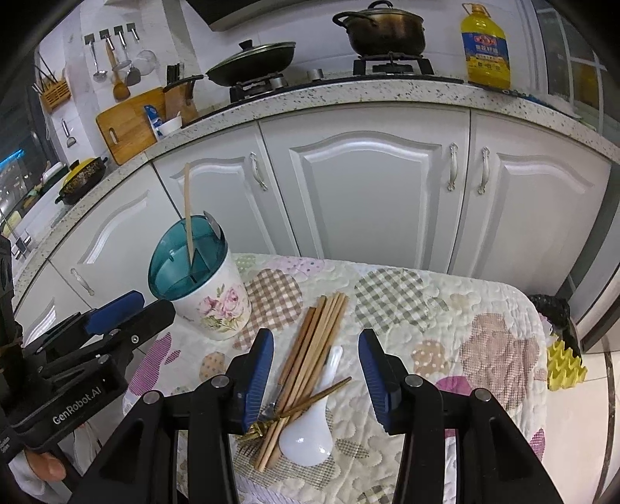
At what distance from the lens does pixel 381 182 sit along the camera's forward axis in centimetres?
47.5

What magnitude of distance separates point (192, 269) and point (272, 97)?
35.8 cm

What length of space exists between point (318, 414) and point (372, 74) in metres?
0.799

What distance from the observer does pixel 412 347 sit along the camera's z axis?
0.254 m

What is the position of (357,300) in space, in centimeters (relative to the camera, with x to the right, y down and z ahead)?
(6.1, 3.4, 31.8)

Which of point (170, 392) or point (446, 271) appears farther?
point (446, 271)

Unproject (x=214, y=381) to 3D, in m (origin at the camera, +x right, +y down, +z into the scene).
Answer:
(-0.036, 0.039, 0.077)

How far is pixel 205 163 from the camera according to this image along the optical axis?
0.564 m

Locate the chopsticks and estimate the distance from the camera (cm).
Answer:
[310, 349], 27.4 cm

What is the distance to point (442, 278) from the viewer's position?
11.99 inches

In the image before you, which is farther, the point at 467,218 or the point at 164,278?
the point at 467,218

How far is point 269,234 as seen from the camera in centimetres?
71.2

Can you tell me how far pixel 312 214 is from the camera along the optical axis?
606 millimetres

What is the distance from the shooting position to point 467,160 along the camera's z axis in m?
0.360

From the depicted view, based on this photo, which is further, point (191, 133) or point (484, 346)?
point (191, 133)

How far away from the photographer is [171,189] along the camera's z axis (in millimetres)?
677

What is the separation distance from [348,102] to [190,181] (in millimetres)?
526

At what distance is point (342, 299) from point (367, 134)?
32.7 centimetres
